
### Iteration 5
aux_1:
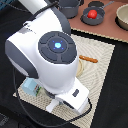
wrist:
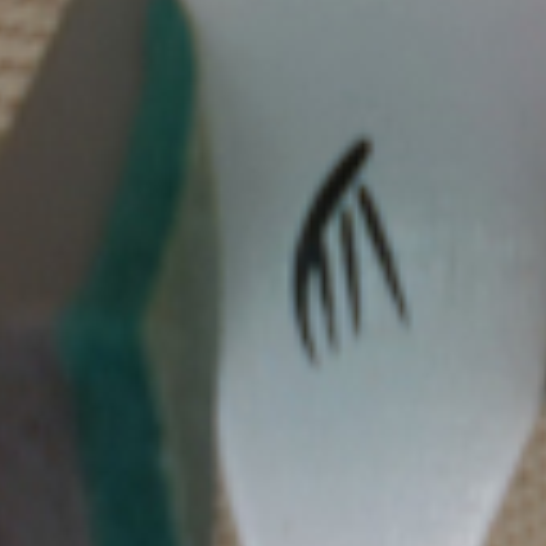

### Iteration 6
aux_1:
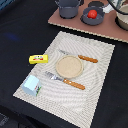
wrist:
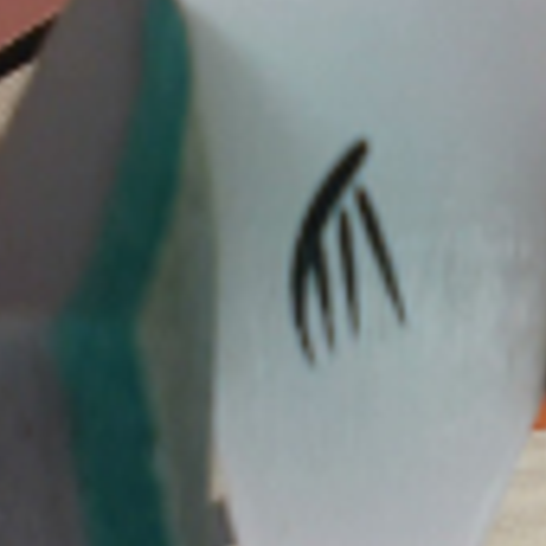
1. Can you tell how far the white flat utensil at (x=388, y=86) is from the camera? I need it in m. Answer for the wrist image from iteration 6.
0.073 m
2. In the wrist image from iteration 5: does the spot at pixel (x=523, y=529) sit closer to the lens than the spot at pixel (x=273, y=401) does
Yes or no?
no
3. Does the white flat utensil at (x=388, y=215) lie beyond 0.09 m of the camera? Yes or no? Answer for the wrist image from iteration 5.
no
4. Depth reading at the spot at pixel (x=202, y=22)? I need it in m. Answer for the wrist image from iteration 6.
0.073 m
